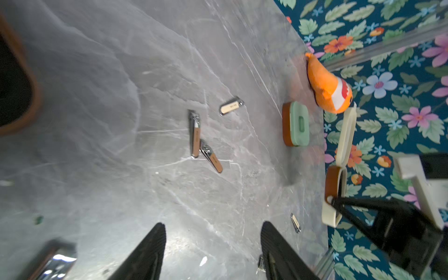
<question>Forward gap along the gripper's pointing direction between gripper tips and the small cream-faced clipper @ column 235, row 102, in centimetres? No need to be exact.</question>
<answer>21 centimetres.</answer>
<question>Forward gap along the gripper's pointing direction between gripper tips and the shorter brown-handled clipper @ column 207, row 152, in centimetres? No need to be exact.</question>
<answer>13 centimetres.</answer>
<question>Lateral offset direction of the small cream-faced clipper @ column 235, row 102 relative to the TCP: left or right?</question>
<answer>Right.</answer>
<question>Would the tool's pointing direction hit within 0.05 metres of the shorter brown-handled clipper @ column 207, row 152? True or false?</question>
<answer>True.</answer>
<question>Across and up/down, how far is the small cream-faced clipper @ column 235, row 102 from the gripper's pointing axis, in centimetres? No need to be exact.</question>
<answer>3 centimetres right / 2 centimetres up.</answer>
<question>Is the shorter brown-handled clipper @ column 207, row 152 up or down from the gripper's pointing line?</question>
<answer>Down.</answer>
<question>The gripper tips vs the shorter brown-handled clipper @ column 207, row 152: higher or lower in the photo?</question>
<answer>Lower.</answer>
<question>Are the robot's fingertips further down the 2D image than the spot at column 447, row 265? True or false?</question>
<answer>False.</answer>
